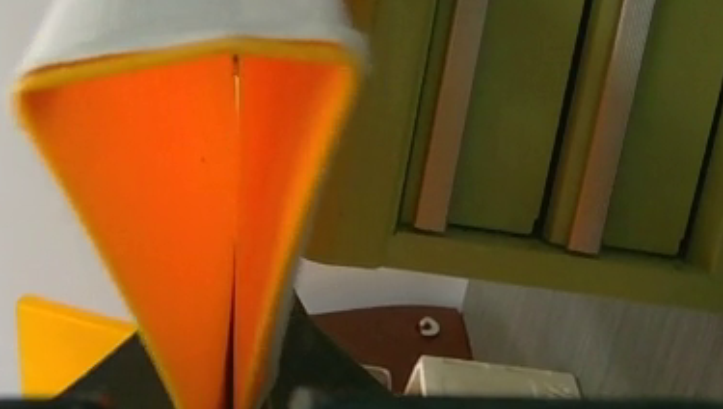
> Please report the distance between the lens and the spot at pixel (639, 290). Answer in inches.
13.9 in
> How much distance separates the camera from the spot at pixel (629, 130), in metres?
0.339 m
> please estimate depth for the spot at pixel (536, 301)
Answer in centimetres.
56.1 cm
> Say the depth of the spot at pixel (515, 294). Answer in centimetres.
59.7 cm
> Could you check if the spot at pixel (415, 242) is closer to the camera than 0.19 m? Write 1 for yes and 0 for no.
0
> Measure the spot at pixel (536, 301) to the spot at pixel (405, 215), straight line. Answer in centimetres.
25.5 cm
